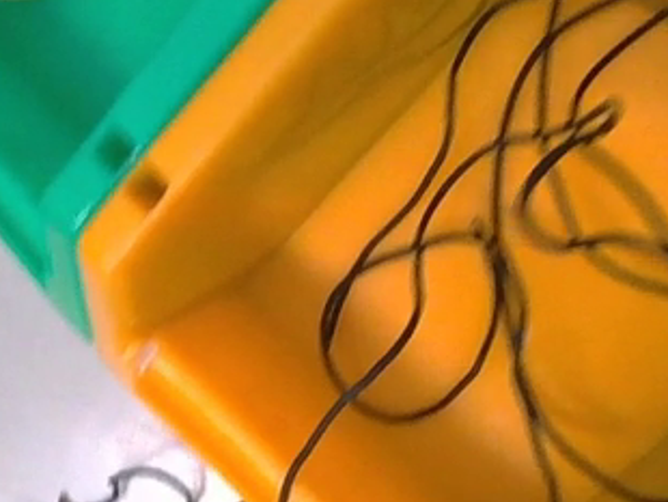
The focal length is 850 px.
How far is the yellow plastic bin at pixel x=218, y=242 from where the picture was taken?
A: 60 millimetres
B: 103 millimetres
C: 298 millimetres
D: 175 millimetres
D

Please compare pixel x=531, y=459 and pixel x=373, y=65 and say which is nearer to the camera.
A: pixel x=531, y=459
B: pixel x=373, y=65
B

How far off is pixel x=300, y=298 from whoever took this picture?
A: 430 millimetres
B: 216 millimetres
B

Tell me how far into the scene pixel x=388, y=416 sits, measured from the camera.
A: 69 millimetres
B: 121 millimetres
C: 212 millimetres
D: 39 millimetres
C

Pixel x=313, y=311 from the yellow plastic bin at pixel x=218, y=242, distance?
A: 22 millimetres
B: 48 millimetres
B

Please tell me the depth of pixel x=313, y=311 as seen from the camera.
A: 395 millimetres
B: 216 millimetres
B

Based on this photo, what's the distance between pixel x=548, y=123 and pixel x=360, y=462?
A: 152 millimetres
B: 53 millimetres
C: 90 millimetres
C

